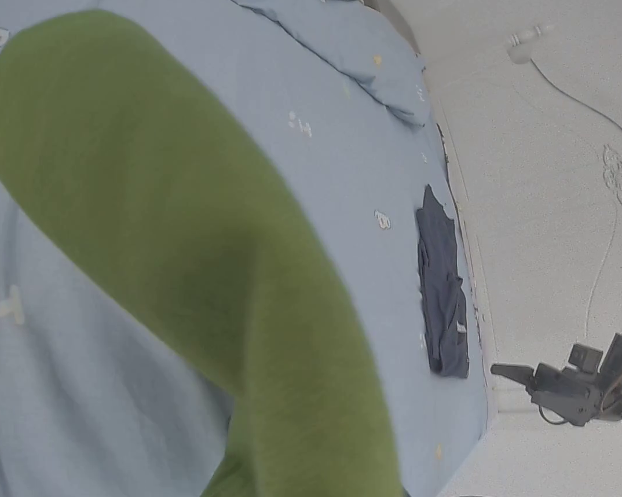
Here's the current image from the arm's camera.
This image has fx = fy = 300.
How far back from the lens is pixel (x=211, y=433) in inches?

~8.9 inches

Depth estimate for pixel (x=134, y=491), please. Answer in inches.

~6.4 inches

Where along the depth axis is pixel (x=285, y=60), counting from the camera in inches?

~18.9 inches

